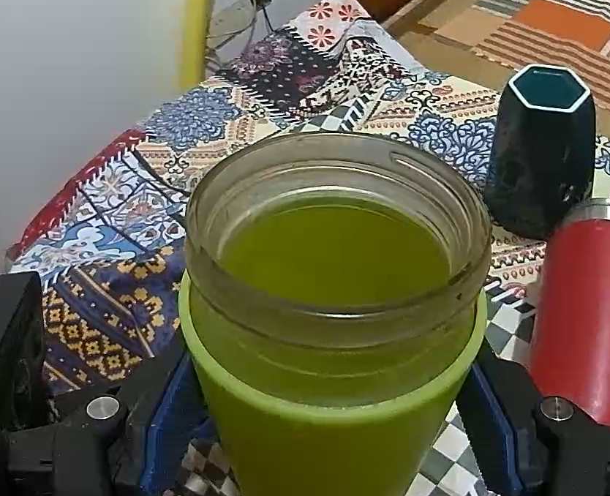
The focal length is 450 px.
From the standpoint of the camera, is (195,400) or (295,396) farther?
(195,400)

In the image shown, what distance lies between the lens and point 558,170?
0.215 m

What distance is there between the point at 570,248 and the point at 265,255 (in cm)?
16.4

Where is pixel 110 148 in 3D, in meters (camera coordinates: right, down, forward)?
(-0.249, -0.122, 0.527)

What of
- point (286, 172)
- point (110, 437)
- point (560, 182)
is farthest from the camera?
point (560, 182)

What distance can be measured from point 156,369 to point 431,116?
31.4cm

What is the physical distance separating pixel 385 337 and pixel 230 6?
4.464 ft

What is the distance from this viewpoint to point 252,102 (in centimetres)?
55.6

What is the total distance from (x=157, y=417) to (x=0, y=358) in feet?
0.208

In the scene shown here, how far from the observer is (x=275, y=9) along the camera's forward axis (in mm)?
1306

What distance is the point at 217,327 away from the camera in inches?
3.22

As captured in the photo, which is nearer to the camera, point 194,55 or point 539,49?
point 539,49

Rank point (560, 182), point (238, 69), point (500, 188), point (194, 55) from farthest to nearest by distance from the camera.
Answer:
point (194, 55)
point (238, 69)
point (500, 188)
point (560, 182)

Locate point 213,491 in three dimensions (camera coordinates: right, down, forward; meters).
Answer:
(-0.066, 0.176, 0.286)

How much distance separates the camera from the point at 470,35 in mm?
686

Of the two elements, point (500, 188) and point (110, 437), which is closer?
point (110, 437)

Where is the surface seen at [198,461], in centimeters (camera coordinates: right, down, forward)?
(-7.6, 15.3, 29.1)

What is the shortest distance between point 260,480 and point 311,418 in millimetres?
47

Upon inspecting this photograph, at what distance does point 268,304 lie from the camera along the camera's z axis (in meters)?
0.072

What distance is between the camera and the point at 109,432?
0.242ft

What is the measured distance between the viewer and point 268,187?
94 millimetres

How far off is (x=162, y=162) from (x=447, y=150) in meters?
0.330

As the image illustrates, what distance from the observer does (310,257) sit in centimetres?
10.4
